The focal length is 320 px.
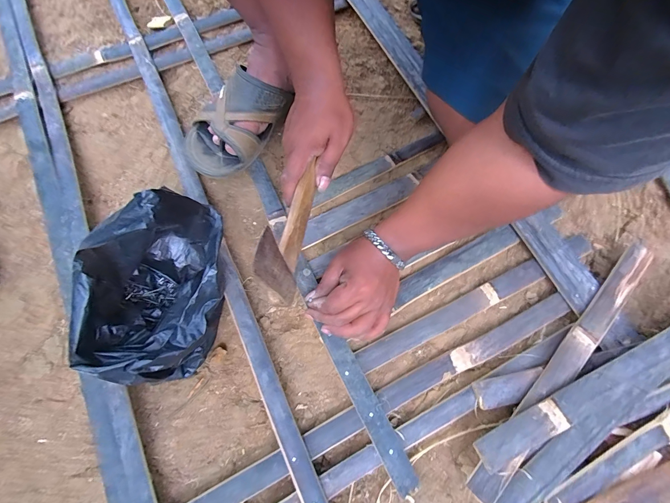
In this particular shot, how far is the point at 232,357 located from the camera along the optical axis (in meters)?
0.425

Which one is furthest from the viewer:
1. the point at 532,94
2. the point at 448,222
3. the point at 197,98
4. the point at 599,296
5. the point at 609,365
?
the point at 197,98

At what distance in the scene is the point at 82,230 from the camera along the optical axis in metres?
0.440

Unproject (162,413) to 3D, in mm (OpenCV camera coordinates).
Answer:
(-214, 201, 399)

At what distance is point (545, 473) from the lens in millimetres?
345

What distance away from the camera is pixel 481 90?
358mm

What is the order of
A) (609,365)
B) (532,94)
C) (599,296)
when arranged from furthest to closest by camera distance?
(599,296) → (609,365) → (532,94)

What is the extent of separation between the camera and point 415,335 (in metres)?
0.414

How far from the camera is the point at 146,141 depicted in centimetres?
52.8

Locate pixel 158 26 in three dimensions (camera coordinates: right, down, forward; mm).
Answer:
(-325, -415, 595)

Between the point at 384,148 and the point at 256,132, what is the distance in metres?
0.203

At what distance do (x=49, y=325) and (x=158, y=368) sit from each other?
20.2cm

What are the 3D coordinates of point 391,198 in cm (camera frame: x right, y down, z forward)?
(8.6, -8.0, 48.0)

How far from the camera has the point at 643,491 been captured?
1.147ft

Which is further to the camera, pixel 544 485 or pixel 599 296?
pixel 599 296

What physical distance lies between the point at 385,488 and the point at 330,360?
155mm

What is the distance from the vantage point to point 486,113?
36.1 centimetres

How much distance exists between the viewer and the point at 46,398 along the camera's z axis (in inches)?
15.89

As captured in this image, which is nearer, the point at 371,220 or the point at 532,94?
the point at 532,94

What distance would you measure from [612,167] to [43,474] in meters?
0.633

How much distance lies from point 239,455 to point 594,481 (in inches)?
16.07

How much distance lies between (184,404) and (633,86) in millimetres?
499

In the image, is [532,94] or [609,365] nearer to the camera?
[532,94]
